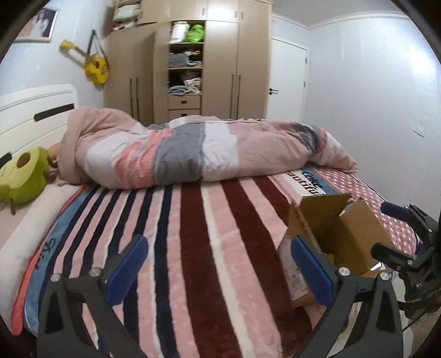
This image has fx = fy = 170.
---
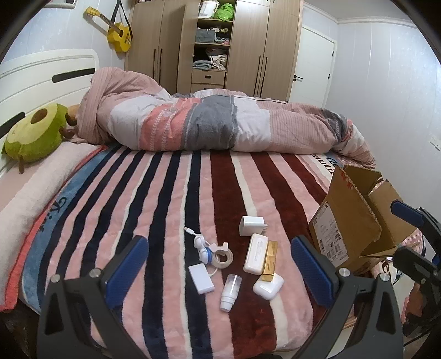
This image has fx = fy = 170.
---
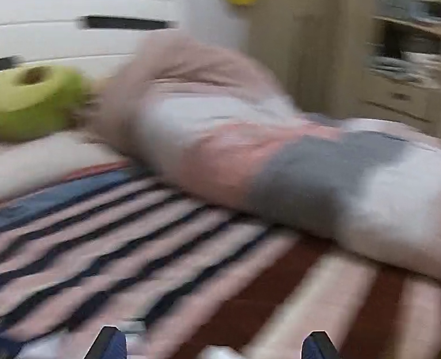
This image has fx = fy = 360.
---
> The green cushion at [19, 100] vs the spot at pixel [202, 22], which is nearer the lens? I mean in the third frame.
green cushion at [19, 100]
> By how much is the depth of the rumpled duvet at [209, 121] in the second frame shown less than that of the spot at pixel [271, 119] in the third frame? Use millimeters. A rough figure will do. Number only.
430
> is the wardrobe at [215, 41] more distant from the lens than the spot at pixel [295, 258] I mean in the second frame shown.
yep
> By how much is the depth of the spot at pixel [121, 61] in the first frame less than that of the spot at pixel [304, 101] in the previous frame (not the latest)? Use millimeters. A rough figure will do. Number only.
1006
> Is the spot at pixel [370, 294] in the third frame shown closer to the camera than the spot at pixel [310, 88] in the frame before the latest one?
yep
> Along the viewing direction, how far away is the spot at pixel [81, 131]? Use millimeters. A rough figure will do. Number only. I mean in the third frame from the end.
571
